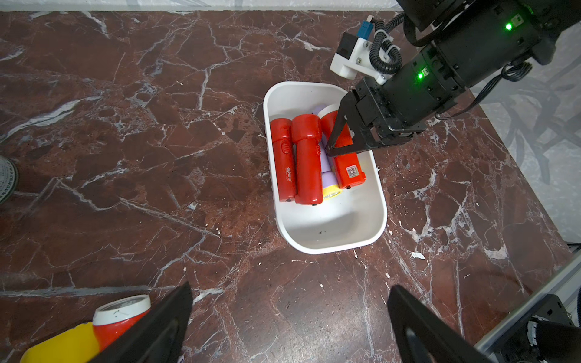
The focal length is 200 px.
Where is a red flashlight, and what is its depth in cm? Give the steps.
Position in the image: (305, 129)
Edges: (306, 114), (308, 204)
Size in the image = √((308 - 306)² + (204 - 114)²) = 90 px
Physical size ≈ 12.2 cm
Distance from the camera = focal length × physical size / size in the image = 200 × 12.2 / 90 = 27.1 cm
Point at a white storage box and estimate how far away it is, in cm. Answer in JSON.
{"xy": [339, 224], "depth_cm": 33.9}
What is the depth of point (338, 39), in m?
0.484
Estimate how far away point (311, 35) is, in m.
0.465
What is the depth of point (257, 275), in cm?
28.7
